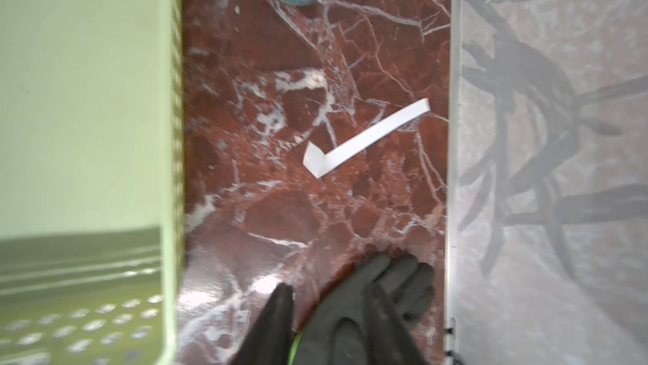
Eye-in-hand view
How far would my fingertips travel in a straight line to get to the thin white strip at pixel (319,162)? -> About 0.160 m
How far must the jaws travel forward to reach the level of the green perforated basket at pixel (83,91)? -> About 0.113 m
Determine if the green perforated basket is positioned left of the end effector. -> Yep
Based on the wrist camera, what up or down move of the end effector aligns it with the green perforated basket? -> Up 0.044 m
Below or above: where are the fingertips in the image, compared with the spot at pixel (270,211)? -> Below
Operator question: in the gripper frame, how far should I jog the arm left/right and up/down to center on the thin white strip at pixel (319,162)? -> Left 0.010 m; down 0.033 m
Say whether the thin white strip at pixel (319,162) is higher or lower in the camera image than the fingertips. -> Higher
